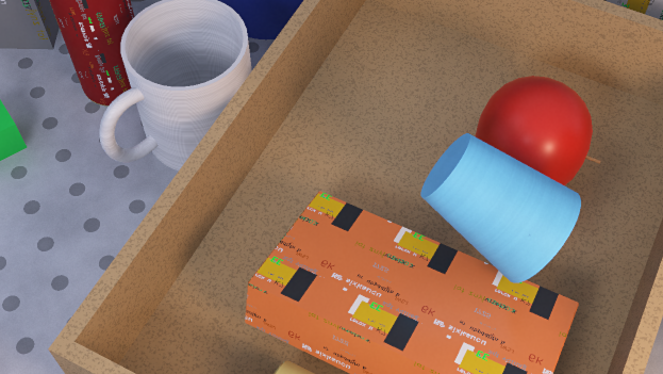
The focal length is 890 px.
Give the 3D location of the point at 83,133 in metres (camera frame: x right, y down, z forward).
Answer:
(-0.187, -0.040, 0.674)

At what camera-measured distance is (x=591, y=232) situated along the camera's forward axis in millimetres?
621

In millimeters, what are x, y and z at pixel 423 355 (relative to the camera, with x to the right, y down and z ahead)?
(52, 96, 509)

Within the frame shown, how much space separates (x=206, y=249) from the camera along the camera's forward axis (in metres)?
0.616

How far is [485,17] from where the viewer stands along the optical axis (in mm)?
697

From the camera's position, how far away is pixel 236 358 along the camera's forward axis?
573 mm

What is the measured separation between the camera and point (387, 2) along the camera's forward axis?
2.418 ft

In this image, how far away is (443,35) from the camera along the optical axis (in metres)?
0.721

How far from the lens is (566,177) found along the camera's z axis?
59.3 cm

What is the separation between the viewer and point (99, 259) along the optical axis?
61.6cm

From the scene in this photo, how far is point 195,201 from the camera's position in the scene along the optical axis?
0.581m

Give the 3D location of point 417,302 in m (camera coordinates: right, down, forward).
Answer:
(0.052, 0.069, 0.537)
